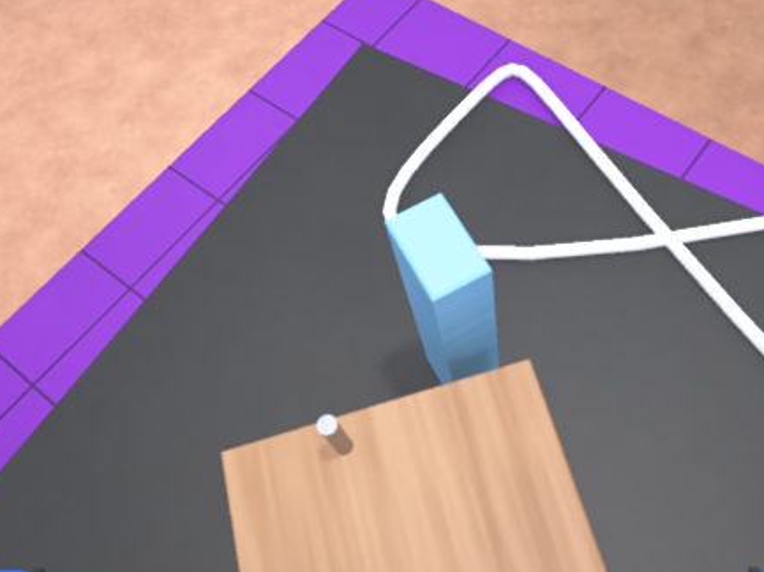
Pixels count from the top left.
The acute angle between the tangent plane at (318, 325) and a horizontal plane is 0°.
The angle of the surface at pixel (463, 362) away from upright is 0°.
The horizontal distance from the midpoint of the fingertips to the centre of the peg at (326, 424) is 5.0 centimeters.
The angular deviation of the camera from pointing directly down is 29°.
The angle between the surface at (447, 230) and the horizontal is 0°.
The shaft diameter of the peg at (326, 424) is 0.4 centimeters.
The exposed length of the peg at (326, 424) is 1.8 centimeters.
